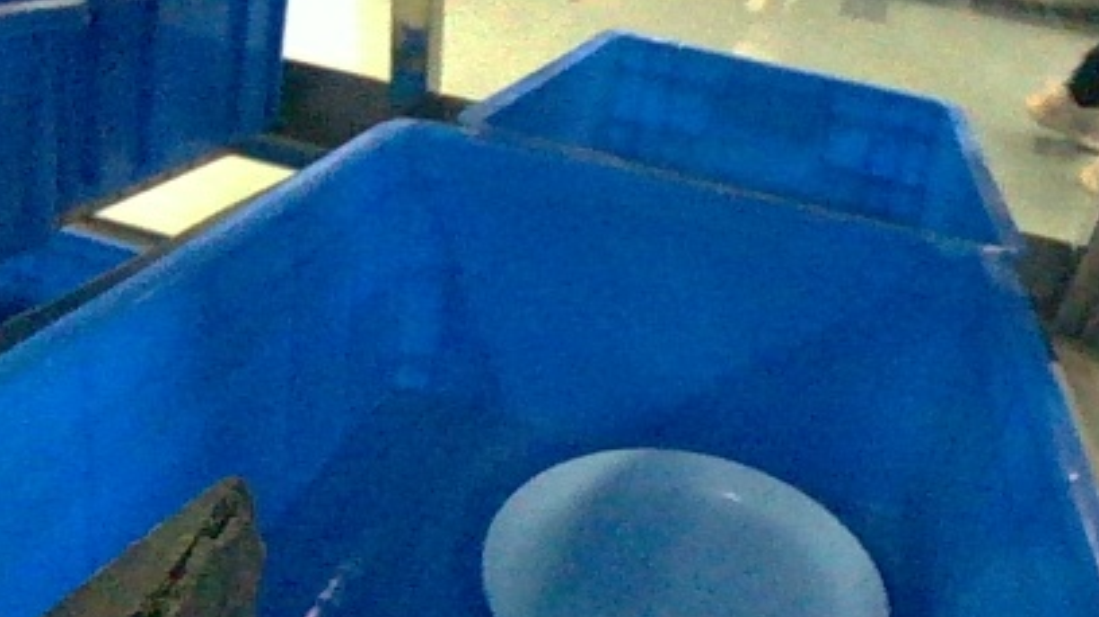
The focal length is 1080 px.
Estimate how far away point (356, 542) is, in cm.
51.3
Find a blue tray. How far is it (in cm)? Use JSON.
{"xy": [451, 311], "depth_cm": 61.8}
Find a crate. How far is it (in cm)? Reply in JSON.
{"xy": [882, 154], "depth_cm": 99.2}
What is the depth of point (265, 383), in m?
0.461
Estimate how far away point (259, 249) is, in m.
0.438
